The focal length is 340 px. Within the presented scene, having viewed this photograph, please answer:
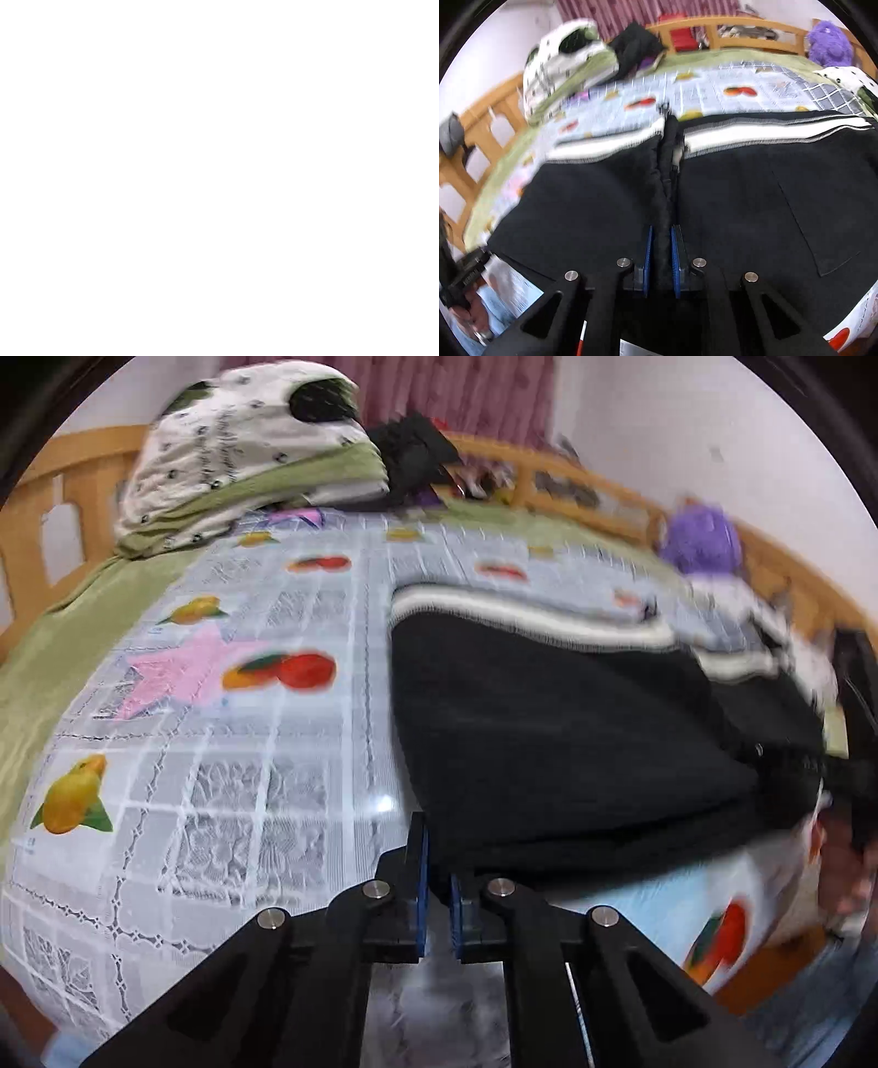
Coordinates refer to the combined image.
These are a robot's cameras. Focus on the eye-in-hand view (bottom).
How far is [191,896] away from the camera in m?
0.103

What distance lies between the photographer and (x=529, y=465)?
83.0cm

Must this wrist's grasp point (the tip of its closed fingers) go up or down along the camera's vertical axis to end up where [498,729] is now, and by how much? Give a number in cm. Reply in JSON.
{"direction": "up", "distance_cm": 3.8}

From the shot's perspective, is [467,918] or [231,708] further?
[231,708]

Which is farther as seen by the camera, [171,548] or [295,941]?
[171,548]

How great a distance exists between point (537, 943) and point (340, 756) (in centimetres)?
13.7

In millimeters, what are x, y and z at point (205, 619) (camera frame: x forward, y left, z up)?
(263, 224, 116)

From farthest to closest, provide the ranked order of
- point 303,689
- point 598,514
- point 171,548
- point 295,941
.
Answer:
point 598,514 → point 171,548 → point 303,689 → point 295,941

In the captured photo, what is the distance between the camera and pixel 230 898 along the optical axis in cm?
10.9

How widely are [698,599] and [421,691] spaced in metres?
1.125

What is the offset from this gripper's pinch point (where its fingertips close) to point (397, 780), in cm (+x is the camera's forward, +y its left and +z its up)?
(3.5, 1.7, 1.3)

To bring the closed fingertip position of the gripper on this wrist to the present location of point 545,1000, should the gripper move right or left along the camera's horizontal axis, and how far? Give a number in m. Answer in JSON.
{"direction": "right", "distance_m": 0.020}

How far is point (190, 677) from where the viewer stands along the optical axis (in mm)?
201

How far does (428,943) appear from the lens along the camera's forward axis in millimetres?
113

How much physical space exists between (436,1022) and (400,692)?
0.520 ft

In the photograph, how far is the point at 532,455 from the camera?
0.800 meters

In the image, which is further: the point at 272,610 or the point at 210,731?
the point at 272,610

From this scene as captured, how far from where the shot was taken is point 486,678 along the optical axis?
8.03 inches

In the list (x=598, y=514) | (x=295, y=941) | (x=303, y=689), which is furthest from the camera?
(x=598, y=514)

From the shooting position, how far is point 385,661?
23.9 cm

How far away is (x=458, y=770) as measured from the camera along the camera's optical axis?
0.507ft

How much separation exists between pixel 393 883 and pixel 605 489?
1438mm

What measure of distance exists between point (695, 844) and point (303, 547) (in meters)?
0.557

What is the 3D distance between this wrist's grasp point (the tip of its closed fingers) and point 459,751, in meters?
0.044

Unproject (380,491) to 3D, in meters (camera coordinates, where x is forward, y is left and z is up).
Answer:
(0.560, 0.107, 0.511)

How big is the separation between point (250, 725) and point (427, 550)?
39.0 cm

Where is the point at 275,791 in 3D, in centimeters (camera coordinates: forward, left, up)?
(15.0, 7.6, -2.7)
